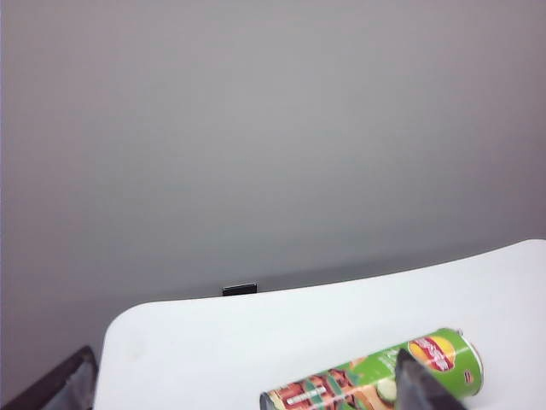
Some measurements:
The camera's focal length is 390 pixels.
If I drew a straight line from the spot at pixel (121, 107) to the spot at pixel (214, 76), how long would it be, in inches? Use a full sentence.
The vector from the spot at pixel (121, 107) to the spot at pixel (214, 76) has a length of 6.8 in.
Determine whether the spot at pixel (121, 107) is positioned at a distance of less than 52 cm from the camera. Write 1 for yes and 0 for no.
0
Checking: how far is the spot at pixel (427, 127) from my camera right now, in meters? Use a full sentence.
In this image, the depth of the spot at pixel (427, 127) is roughly 0.861 m.
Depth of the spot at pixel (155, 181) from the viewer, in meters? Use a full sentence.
The spot at pixel (155, 181) is at a depth of 0.775 m.
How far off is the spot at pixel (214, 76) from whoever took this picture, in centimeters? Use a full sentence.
The spot at pixel (214, 76) appears at a camera distance of 70.2 cm.
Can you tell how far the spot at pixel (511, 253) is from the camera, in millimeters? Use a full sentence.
The spot at pixel (511, 253) appears at a camera distance of 625 mm.
